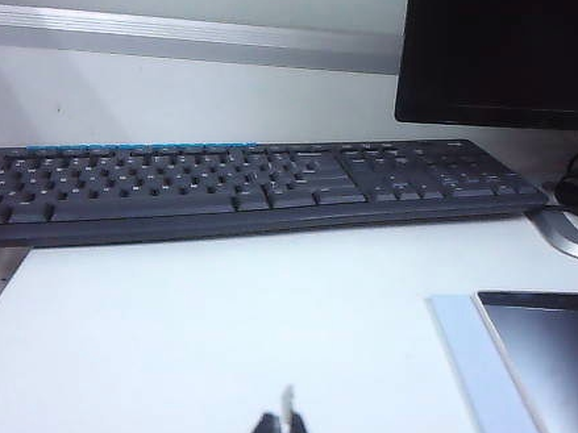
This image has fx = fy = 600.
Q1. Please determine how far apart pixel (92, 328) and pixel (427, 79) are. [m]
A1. 0.267

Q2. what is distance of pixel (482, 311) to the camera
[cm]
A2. 34.5

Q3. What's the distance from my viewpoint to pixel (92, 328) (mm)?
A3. 326

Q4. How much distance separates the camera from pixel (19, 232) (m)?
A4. 0.385

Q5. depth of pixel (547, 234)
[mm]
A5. 446

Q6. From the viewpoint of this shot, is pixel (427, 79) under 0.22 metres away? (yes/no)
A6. No.

